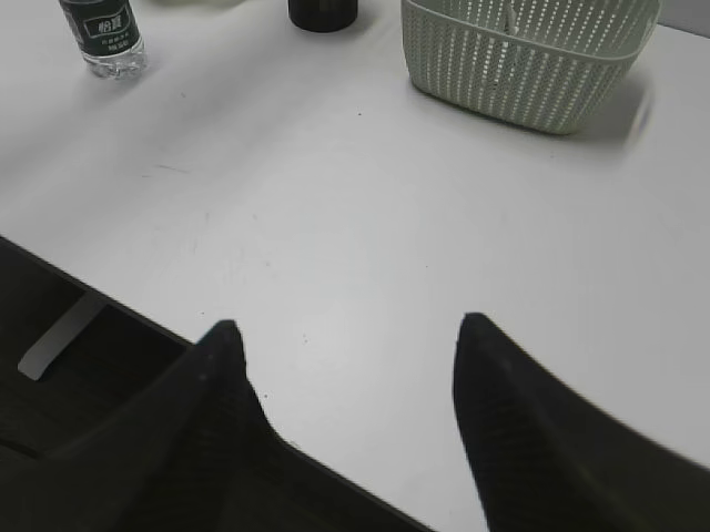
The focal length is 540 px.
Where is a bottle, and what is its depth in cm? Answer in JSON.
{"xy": [104, 28], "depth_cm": 49.7}
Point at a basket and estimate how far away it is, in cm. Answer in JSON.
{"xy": [530, 63], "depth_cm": 43.8}
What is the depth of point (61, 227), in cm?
43.0
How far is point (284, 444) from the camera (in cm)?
33.3
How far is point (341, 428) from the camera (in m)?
0.334
